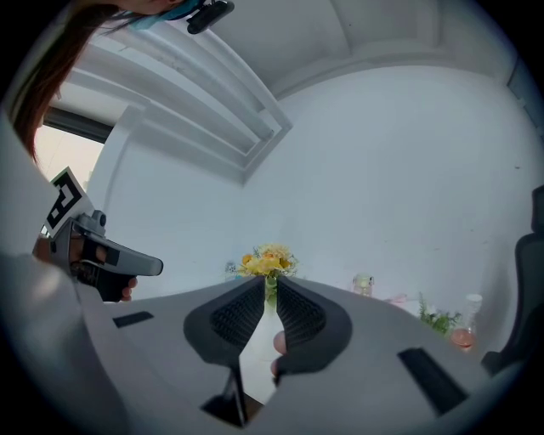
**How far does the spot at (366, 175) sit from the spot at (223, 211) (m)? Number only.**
0.991

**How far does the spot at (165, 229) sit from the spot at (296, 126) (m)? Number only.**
1.199

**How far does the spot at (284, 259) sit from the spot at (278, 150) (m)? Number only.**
0.930

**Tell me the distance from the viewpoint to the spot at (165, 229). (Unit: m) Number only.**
0.612

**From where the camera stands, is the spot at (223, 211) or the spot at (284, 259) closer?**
spot at (284, 259)

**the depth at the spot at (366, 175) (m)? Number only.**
0.604

